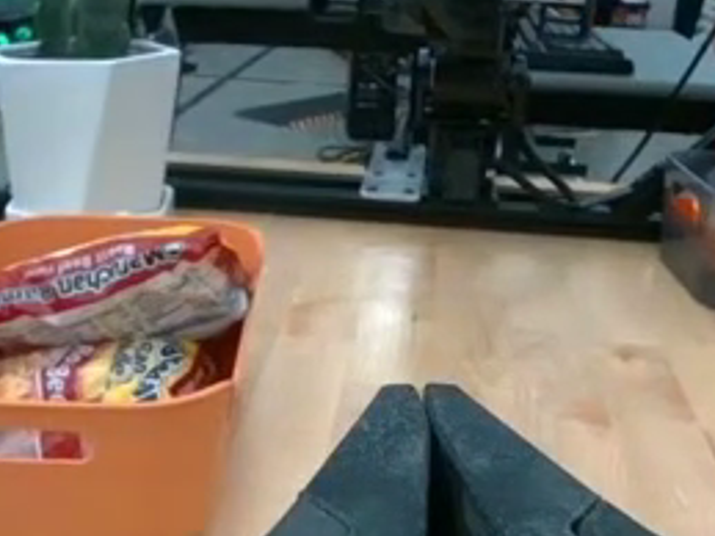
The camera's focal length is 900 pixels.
Work out how much farther pixel (702, 117) lies from the camera than pixel (299, 252) does.
Options: 0.425 metres | 0.203 metres
0.425 metres
Work out how much farther pixel (404, 175) lies from the camera than pixel (186, 421) does.
Options: 1.056 metres | 0.495 metres | 0.232 metres | 2.252 metres
0.495 metres
From the viewpoint of this shot, is pixel (713, 484) under 0.7 metres away?
Options: No | Yes
Yes
What distance separates pixel (144, 346) from the camera?
Options: 0.577 metres | 1.153 metres | 0.816 metres | 0.408 metres
0.408 metres
